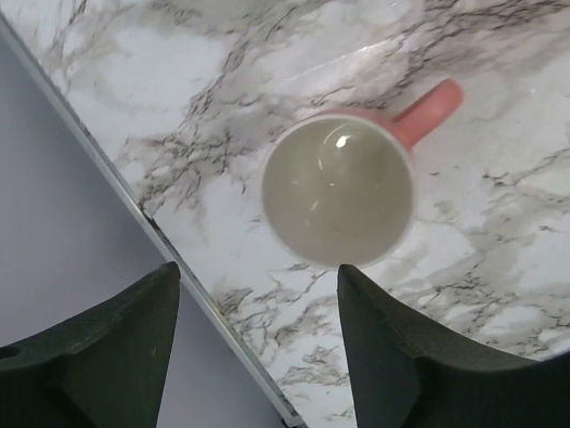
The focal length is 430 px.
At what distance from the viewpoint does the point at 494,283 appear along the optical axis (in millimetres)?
313

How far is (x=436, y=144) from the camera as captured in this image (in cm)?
29.2

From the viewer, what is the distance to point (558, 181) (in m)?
0.279

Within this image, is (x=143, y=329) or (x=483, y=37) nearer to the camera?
(x=143, y=329)

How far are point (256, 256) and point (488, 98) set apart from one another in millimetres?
208

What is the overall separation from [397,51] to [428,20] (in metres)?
0.026

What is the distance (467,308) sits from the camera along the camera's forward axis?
325mm

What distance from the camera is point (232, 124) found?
12.84 inches

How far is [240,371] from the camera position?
440 millimetres

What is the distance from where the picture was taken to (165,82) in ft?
1.081

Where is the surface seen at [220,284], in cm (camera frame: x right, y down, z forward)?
(-5.8, 6.3, 37.9)

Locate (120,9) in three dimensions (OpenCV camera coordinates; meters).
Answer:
(-0.125, -0.155, 0.320)

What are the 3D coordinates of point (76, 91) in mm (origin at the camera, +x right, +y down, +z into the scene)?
(-175, -103, 353)

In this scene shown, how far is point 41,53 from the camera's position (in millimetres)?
350

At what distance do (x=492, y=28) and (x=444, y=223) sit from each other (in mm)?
130

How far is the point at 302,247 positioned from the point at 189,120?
0.520ft

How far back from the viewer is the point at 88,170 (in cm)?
40.6

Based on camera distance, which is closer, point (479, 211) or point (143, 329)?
point (143, 329)

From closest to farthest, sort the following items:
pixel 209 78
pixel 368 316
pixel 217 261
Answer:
pixel 368 316
pixel 209 78
pixel 217 261

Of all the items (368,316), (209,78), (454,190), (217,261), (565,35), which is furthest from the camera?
(217,261)

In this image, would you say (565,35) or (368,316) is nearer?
(368,316)

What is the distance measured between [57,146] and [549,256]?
41.8 cm

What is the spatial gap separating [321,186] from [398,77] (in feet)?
0.293
